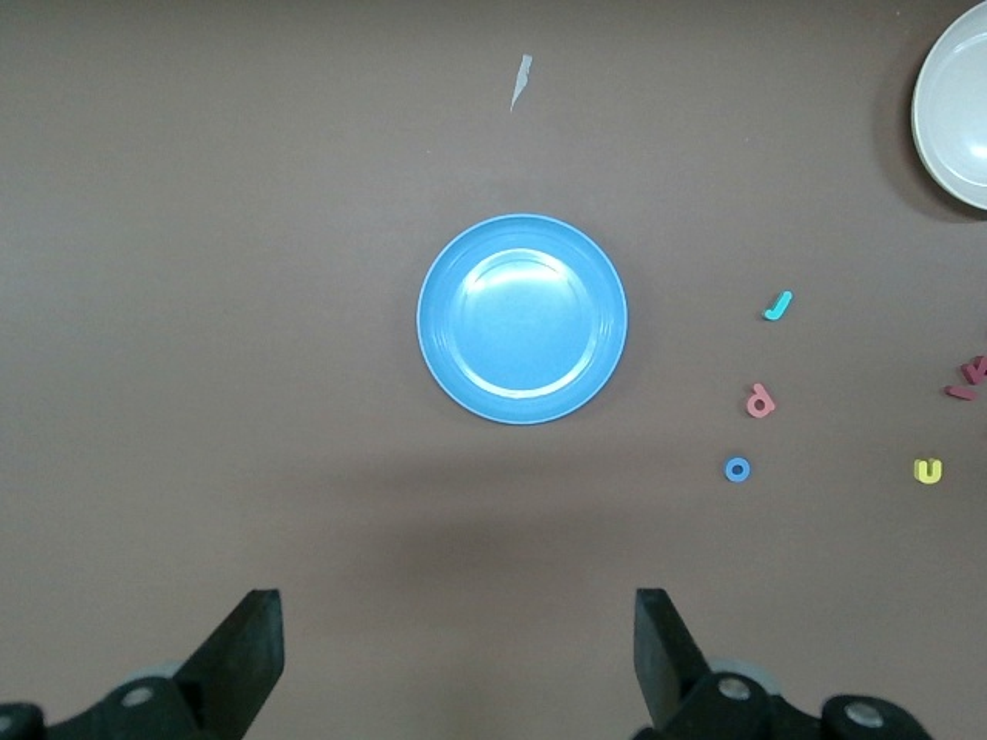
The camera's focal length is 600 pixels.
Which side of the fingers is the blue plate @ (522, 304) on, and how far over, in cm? 3.3 centimeters to the right, roughly.
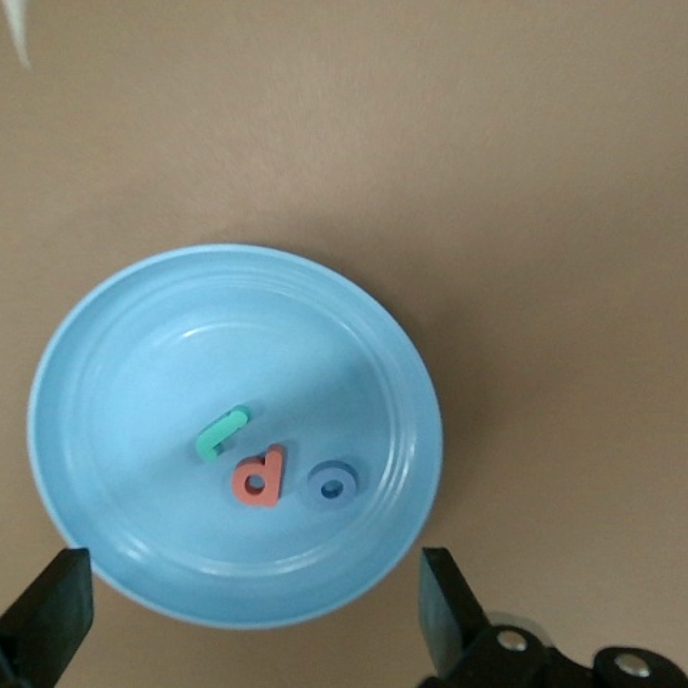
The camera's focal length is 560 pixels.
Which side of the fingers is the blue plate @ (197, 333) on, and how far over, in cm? 3.7 centimeters to the left, roughly.
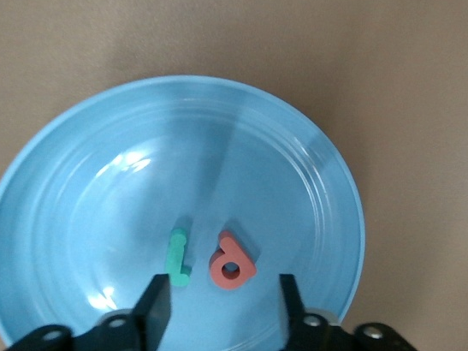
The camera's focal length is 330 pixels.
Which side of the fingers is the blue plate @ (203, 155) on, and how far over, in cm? 1.3 centimeters to the left, roughly.
